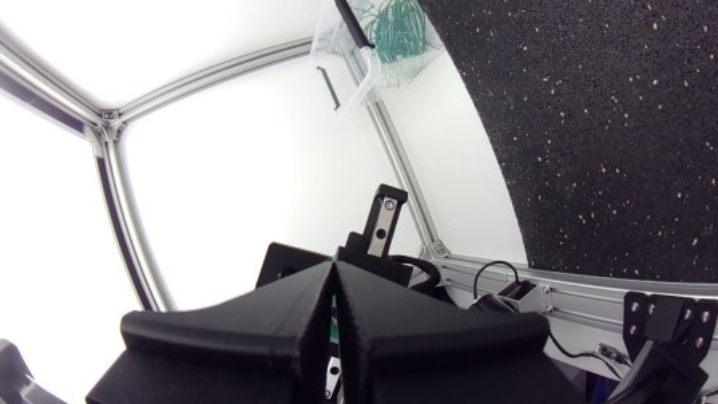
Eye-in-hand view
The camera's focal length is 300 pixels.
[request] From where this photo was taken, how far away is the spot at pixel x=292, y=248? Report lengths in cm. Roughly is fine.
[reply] I'd say 21 centimetres.
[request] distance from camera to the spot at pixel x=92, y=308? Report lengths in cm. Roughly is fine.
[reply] The spot at pixel x=92, y=308 sits about 44 centimetres away.
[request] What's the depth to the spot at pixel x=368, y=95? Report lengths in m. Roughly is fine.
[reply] Around 0.61 metres.
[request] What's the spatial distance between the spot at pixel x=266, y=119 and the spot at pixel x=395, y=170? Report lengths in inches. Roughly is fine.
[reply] 15 inches or so.
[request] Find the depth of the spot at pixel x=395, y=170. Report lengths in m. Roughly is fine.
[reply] Approximately 0.84 metres.
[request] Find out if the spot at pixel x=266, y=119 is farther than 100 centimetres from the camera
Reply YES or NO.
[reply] NO
